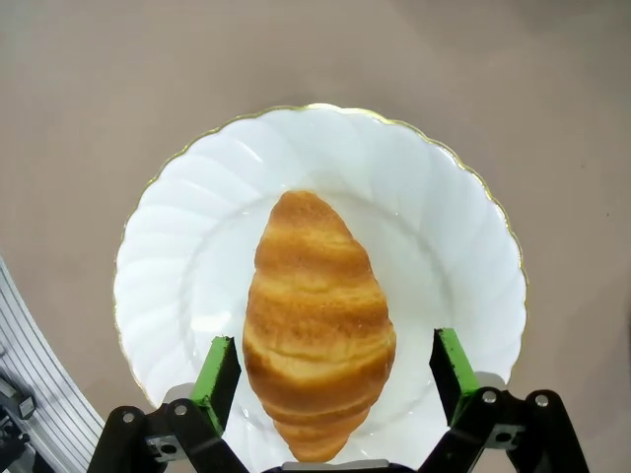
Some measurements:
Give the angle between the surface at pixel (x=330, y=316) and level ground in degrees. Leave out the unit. 25
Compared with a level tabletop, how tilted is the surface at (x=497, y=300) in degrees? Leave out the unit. 12
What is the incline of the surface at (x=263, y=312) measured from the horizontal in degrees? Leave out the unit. 39
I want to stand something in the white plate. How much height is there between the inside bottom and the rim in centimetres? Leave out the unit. 1.1
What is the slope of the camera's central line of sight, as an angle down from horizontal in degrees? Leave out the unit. 78
